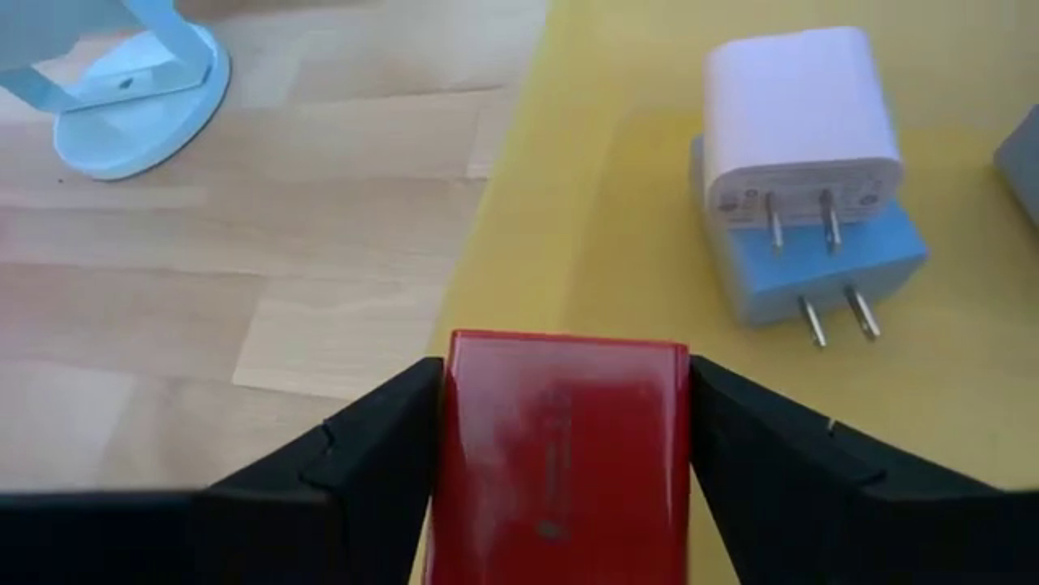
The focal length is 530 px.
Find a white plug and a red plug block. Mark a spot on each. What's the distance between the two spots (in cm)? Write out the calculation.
White plug: pixel (802, 161), depth ≈ 12.1 cm
Red plug block: pixel (560, 496), depth ≈ 8.5 cm
Offset in the image plane ≈ 8.7 cm
Depth offset = 12.1 - 8.5 = 3.6 cm
Distance = √(offset in the image plane² + depth offset²) = √(8.7² + 3.6²) = 9.4 cm
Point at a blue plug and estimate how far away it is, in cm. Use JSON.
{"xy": [799, 283], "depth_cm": 13.8}
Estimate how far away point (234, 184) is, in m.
0.249
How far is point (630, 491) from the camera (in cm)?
8.5
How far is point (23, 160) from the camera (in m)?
0.303
